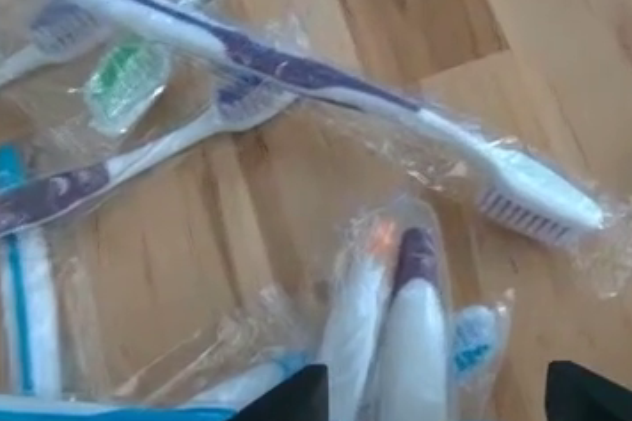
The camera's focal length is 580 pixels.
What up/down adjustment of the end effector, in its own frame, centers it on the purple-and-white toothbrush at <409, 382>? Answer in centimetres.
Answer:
0.9 down
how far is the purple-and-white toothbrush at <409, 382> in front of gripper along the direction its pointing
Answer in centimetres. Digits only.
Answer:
1.5
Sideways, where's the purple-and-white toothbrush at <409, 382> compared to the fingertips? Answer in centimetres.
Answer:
0.7 left
